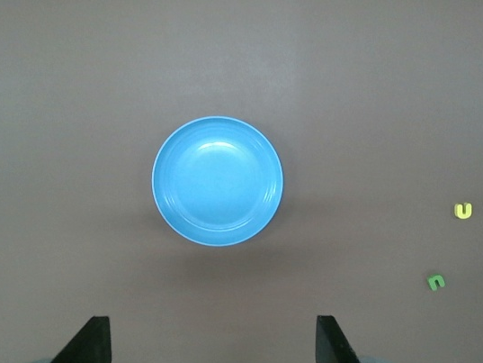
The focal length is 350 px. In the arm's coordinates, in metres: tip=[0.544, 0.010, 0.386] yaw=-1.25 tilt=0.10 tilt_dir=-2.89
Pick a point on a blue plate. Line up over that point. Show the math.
Blue plate: pixel (218, 181)
Where the gripper would land: (231, 185)
Error right in the image ≈ -0.021 m
Error up in the image ≈ 0.007 m
Image right, in the arm's axes = (cos(yaw), sin(yaw)) = (cos(-1.25), sin(-1.25)) = (0.315, -0.949)
Image up, in the arm's axes = (-sin(yaw), cos(yaw)) = (0.949, 0.315)
Move = error right × image right + error up × image up = -0.021 × (0.315, -0.949) + 0.007 × (0.949, 0.315) = (0.000, 0.022) m
Target = tip + move = (0.544, 0.010) + (0.000, 0.022) = (0.544, 0.032) m
Length of the move = √(0.000² + 0.022²) = 0.022 m
Already lined up (within 0.02 m)? 0.022 ≥ 0.02, so no
